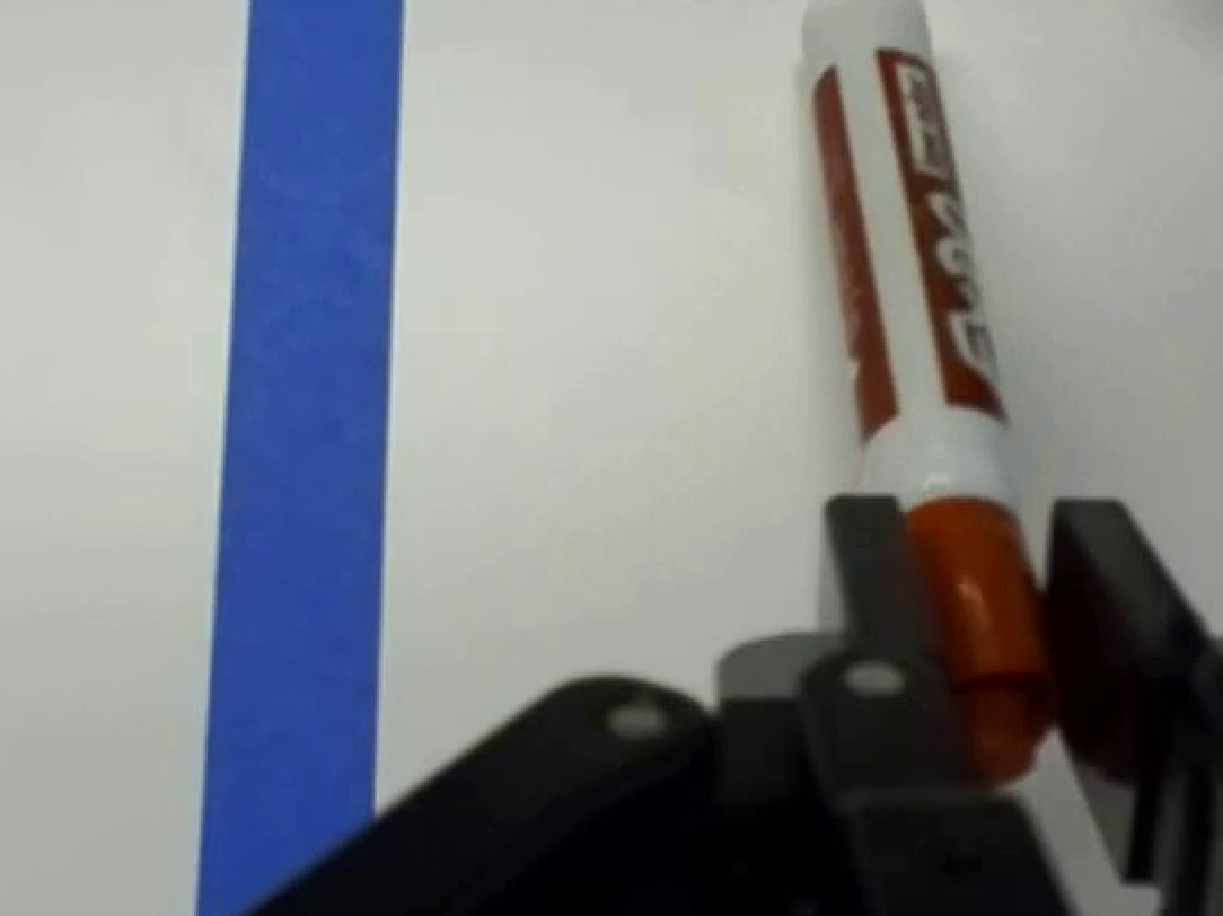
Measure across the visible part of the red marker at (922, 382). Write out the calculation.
Actual size ≈ 1.6 cm
Opposite edges: (851, 396), (993, 370)
Size in the image = √((993 − 851)² + (396 − 370)²) = 144 px
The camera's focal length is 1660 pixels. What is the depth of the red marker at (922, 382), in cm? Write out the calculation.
Depth = focal length × actual size / size in the image = 1660 × 1.6 / 144 = 18.4 cm
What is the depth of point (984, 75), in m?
0.248
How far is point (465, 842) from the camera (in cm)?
10.6
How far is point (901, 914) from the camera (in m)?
0.093
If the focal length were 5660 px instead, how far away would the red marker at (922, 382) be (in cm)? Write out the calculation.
Depth = focal length × actual size / size in the image = 5660 × 1.6 / 144 = 62.9 cm
